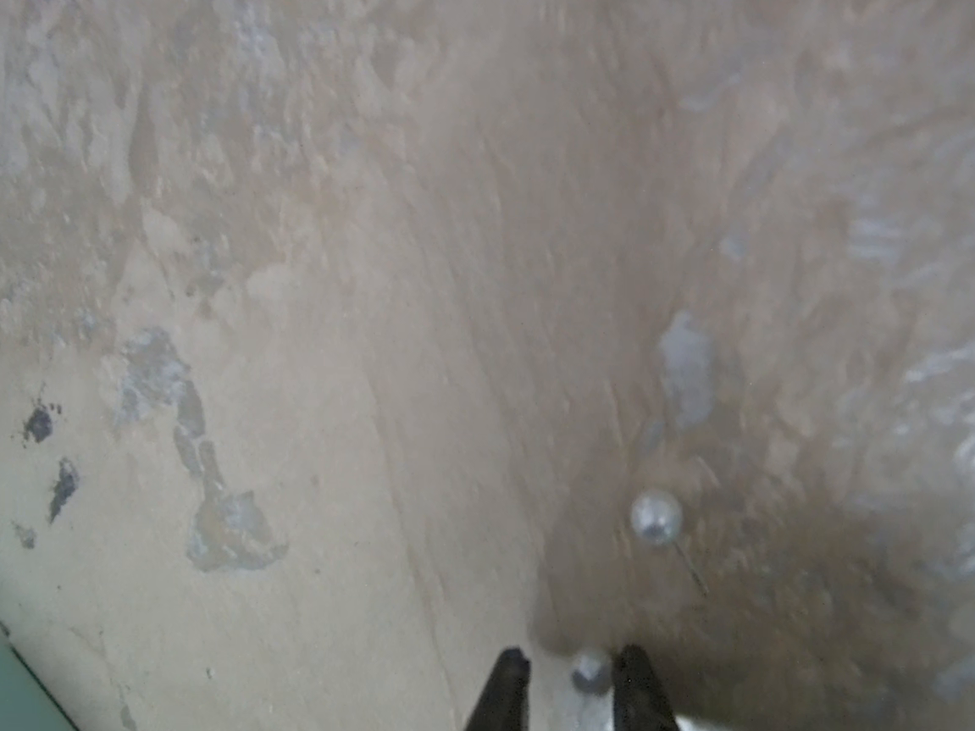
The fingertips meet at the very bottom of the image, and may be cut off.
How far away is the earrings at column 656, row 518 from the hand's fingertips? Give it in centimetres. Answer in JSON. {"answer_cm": 3.2}
